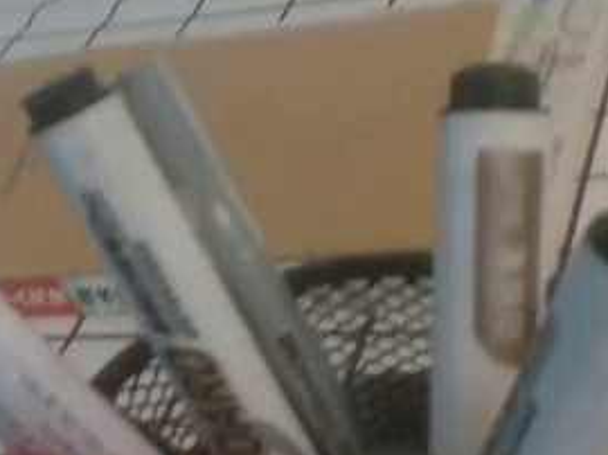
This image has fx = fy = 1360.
When you look at this picture and think about how far things are from the camera, which would you say is nearer, the point at column 14, row 129 or the point at column 61, row 386?
The point at column 61, row 386.

Tell me how far into the scene the point at column 555, row 413 sits, measured from the camera. Give it in millimeters.
160 millimeters.

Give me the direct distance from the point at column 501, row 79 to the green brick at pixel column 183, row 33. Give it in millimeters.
No green brick in this image.

